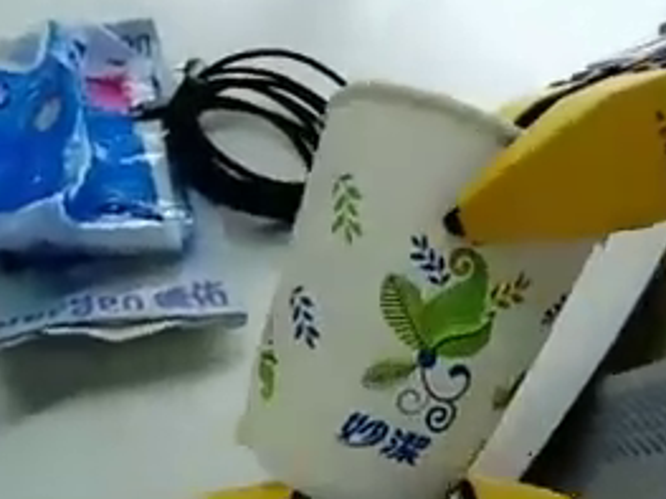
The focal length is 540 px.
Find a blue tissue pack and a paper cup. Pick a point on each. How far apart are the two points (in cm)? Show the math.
Blue tissue pack: pixel (56, 170), depth: about 17.6 cm
Paper cup: pixel (406, 330), depth: about 9.6 cm
Offset across the image: about 13.7 cm
Depth offset = 17.6 - 9.6 = 8.0 cm
Distance = sqrt(offset across the image^2 + depth offset^2) = sqrt(13.7^2 + 8.0^2) = 15.9 cm
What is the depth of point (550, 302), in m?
0.10
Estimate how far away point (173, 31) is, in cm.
32.8
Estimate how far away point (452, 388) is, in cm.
9.9
